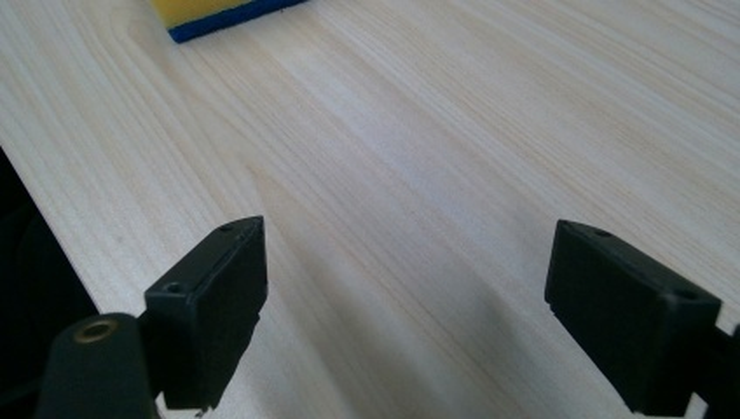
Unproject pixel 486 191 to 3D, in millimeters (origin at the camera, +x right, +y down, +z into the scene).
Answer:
(42, -6, 137)

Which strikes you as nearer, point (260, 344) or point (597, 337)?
point (597, 337)

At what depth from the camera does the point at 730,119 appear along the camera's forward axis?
14.2 centimetres

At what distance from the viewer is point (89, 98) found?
16.0 centimetres

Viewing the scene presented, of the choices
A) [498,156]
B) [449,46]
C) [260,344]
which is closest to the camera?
[260,344]

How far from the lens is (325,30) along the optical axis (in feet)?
0.556

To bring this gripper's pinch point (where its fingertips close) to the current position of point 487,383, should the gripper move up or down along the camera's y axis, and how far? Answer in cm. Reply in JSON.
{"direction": "down", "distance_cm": 4.6}

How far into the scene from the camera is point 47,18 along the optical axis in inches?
7.07

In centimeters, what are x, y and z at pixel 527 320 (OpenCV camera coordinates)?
(5.0, 3.5, 11.9)

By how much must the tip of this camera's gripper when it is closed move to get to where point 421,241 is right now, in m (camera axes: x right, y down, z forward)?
(0.009, 0.005, 0.018)

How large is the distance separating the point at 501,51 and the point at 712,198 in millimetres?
94

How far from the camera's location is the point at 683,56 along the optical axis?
0.508ft

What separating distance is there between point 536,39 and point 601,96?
0.037m

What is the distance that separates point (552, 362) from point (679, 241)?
0.203 feet

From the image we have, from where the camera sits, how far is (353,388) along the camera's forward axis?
4.47 inches

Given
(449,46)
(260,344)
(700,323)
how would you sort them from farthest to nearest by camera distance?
(449,46)
(260,344)
(700,323)

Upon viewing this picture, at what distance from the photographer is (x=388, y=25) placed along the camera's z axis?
169 mm

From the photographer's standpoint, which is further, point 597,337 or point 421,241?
point 421,241

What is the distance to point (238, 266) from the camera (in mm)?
76

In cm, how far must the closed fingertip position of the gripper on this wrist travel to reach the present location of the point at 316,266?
3.4

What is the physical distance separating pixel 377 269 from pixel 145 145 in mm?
105

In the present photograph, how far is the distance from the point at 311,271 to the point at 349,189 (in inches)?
1.29

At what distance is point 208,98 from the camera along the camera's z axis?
0.518 feet

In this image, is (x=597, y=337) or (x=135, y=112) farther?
(x=135, y=112)

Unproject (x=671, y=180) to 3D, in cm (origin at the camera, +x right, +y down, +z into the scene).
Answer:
(10.7, -1.0, 13.4)

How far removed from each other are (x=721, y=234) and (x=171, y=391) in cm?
16.7

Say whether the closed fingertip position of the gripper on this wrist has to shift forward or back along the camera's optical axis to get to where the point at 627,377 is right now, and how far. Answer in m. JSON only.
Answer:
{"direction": "back", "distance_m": 0.044}
